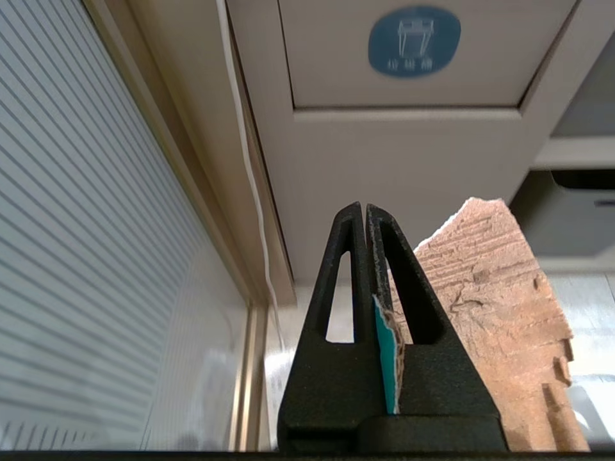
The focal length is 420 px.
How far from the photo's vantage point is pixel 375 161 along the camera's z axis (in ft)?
2.067

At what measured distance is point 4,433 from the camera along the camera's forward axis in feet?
0.851

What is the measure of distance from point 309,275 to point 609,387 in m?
0.620

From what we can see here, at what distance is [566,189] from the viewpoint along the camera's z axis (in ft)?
2.439

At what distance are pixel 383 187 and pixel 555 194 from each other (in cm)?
35.0

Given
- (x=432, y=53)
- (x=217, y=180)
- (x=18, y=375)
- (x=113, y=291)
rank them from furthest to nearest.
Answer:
(x=217, y=180)
(x=432, y=53)
(x=113, y=291)
(x=18, y=375)

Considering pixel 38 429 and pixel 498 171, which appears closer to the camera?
pixel 38 429

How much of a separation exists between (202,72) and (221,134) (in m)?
0.095

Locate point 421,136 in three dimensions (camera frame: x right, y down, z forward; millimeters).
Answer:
(158, -132, 579)

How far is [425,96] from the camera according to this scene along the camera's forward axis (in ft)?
1.762

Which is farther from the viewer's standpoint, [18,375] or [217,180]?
[217,180]

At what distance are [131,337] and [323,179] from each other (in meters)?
0.376

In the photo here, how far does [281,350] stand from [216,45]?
0.714 meters

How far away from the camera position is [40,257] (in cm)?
28.6

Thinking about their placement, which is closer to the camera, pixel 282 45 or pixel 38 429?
pixel 38 429

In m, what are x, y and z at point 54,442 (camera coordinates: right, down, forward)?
(-0.179, 0.150, 0.302)

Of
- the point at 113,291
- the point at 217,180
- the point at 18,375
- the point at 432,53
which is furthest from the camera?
the point at 217,180

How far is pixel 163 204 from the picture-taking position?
47.0 centimetres

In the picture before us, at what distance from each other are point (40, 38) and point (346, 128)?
0.368m

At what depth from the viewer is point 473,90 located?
20.66 inches

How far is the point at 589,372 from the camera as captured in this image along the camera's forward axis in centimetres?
89.6

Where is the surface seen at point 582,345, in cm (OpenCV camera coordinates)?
(62.9, 26.4, 92.8)

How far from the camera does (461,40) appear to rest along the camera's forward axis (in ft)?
1.505
